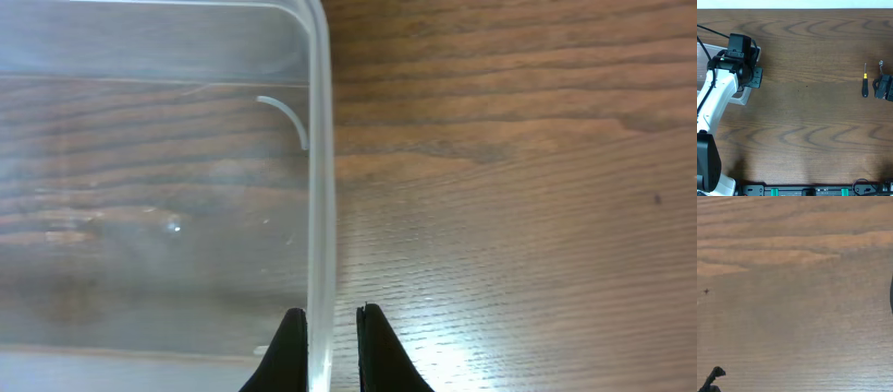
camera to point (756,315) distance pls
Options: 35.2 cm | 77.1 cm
35.2 cm
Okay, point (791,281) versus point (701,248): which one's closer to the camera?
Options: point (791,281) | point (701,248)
point (791,281)
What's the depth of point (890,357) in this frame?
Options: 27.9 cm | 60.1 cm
27.9 cm
